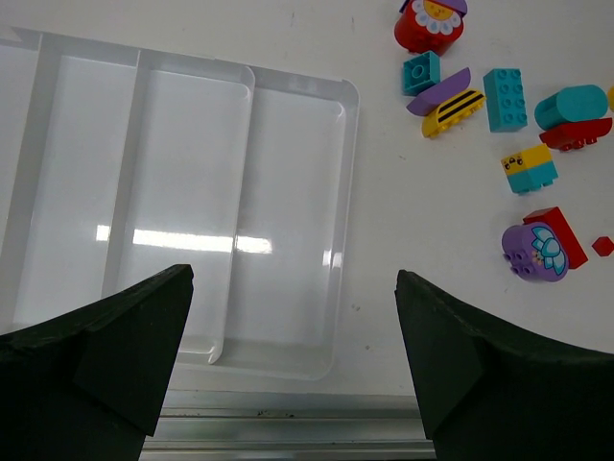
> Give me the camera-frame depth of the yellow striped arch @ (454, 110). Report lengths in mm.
370
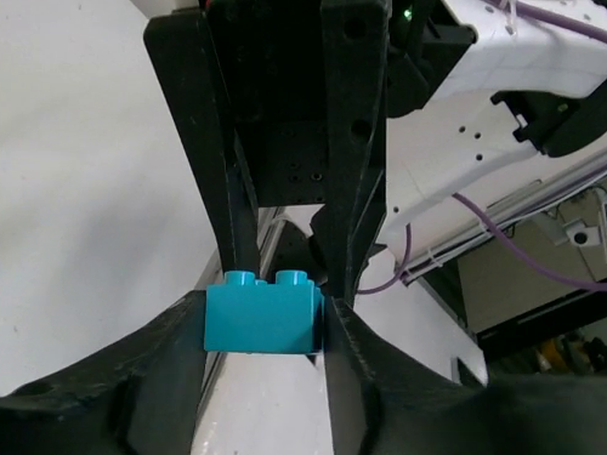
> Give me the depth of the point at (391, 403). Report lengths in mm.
64
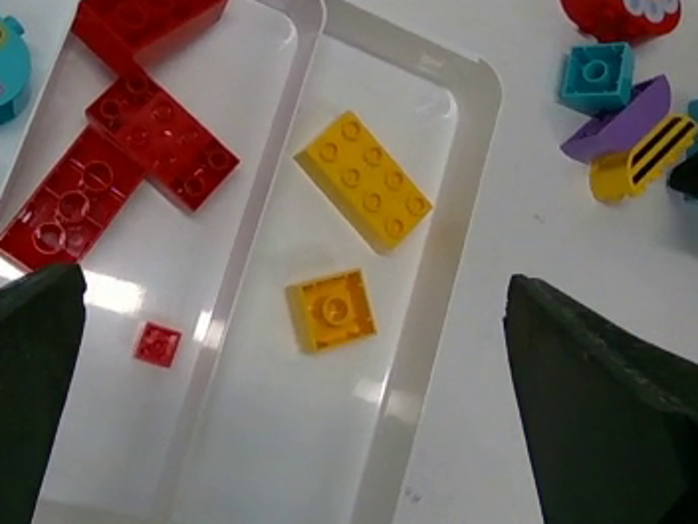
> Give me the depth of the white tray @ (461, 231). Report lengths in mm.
377
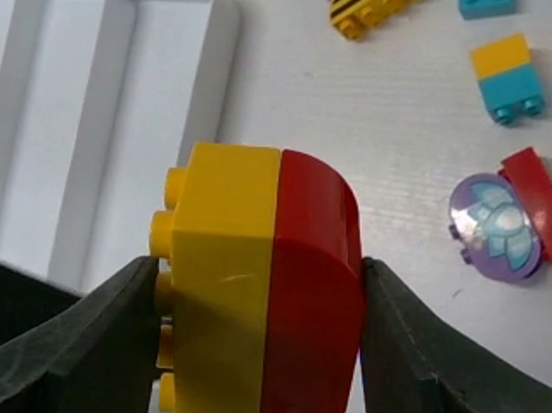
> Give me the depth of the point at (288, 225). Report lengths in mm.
125
